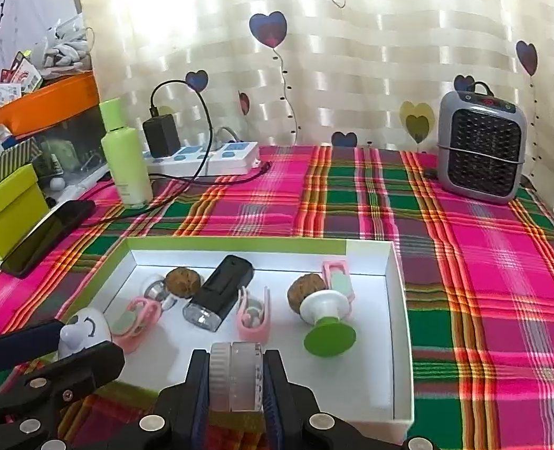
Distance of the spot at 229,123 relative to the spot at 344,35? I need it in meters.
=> 0.274
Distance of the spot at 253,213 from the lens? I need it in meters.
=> 0.361
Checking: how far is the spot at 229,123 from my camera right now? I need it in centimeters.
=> 60.3
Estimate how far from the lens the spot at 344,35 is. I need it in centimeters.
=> 46.0
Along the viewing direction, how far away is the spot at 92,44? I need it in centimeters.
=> 48.2
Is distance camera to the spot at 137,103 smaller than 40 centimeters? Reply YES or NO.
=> NO
